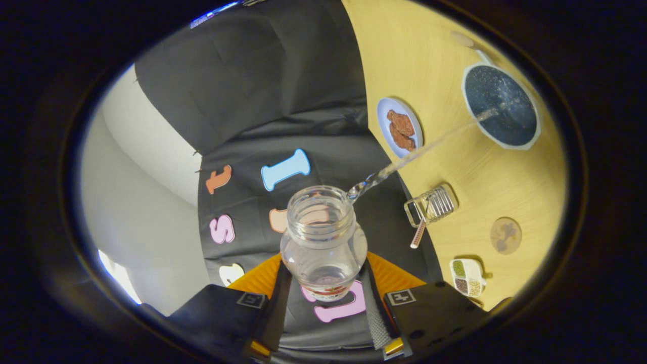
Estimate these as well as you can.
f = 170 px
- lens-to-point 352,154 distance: 0.761m.
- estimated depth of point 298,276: 0.103m.
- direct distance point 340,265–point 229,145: 1.282m.
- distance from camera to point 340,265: 0.100m.
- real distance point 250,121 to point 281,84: 0.377m.
